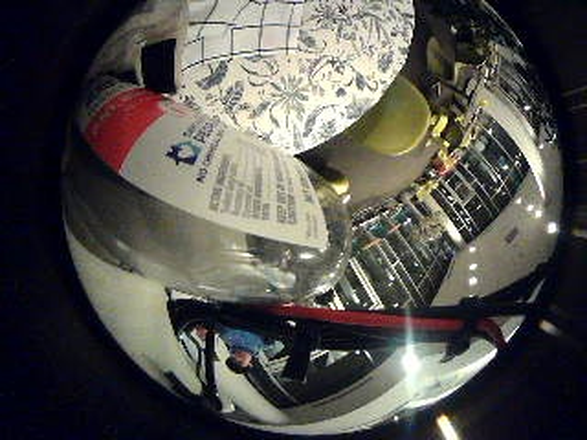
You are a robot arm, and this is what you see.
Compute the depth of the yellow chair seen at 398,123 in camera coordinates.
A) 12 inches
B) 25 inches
B
